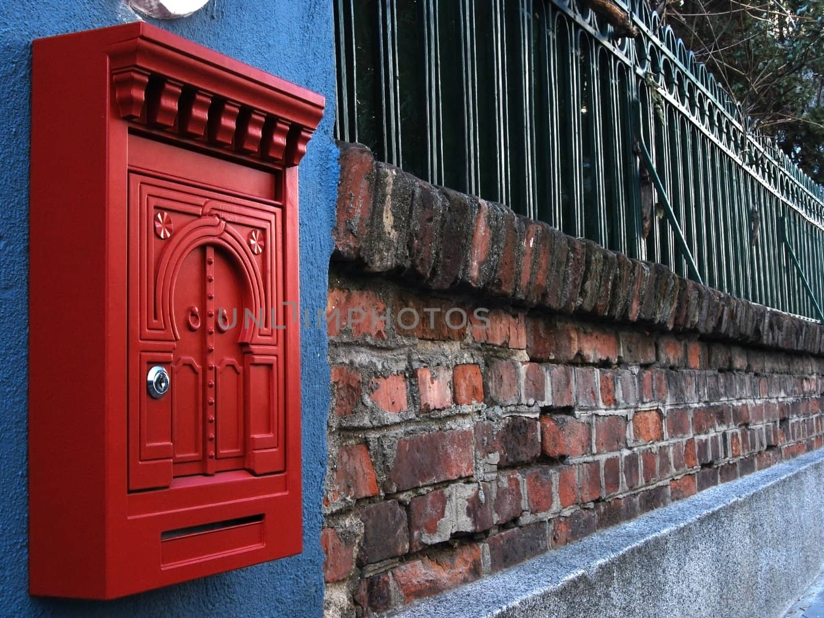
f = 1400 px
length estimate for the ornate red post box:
41.4 cm
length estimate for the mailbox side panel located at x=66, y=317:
40.9 cm
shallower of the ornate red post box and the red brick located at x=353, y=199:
The ornate red post box
